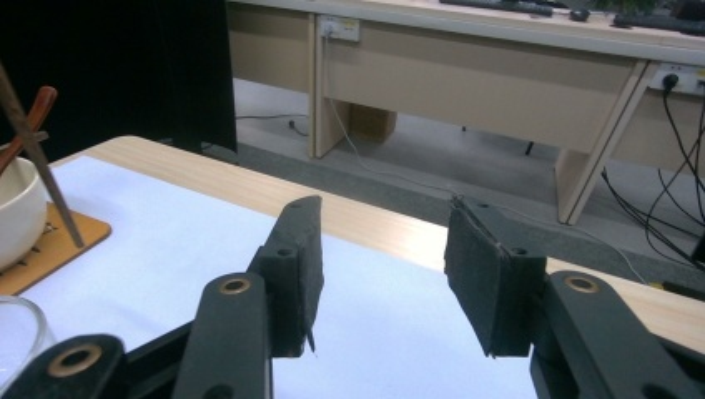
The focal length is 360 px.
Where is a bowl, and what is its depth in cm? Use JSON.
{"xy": [27, 211], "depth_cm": 28.1}
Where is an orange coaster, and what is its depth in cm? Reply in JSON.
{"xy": [55, 251], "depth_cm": 31.9}
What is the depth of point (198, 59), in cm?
137.3
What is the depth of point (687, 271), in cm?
132.9
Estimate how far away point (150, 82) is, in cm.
148.0
